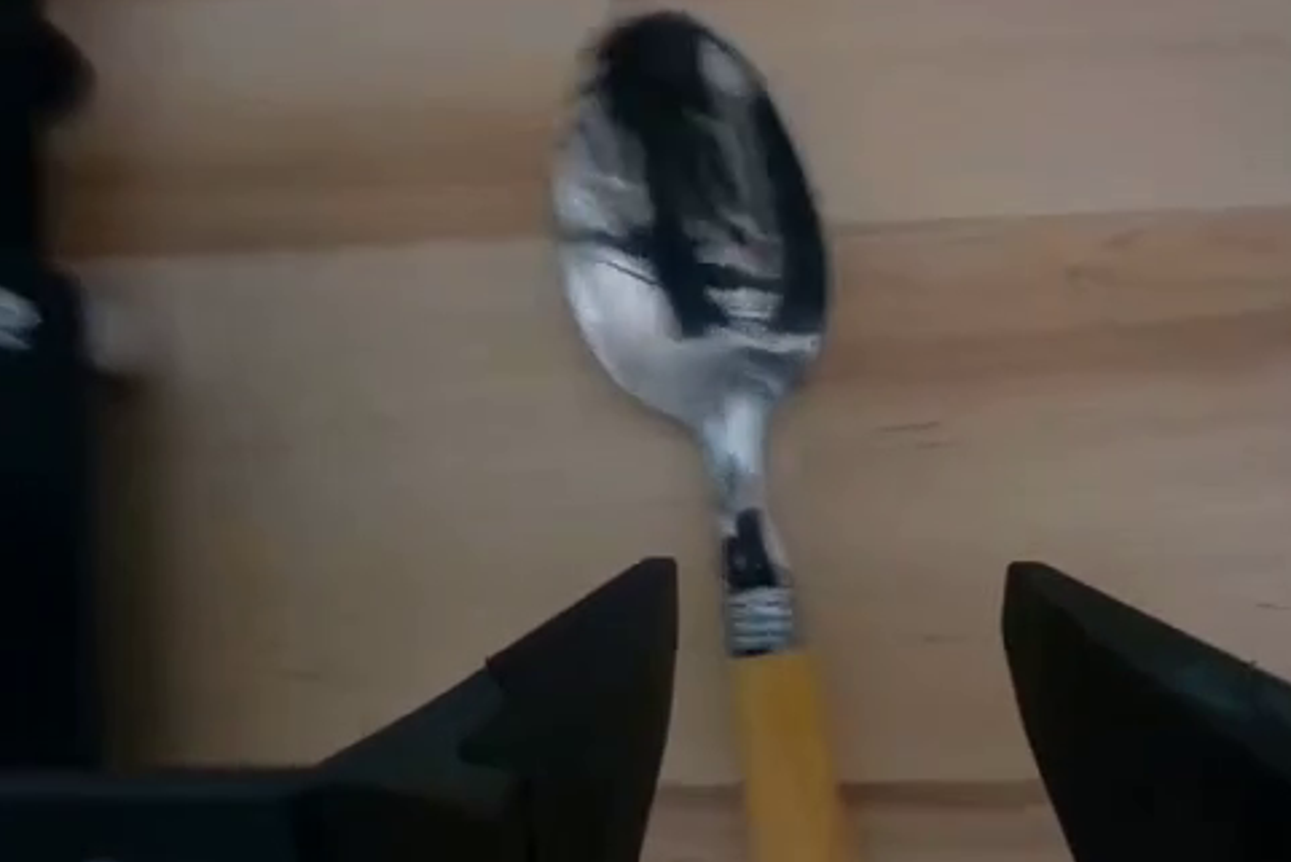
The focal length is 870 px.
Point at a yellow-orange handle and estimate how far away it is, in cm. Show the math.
Pixel: (790, 785)
Edge pixels: (748, 796), (836, 788)
Apparent size = sqrt((836 - 748)^2 + (796 - 788)^2) = 88 px
Actual size: about 1.5 cm
Distance from the camera = focal length * actual size / apparent size = 870 * 1.5 / 88 = 14.8 cm
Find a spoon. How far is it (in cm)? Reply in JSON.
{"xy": [701, 232], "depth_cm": 14.4}
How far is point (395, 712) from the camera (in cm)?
15.4
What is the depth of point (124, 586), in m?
0.155
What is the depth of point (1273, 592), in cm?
15.1
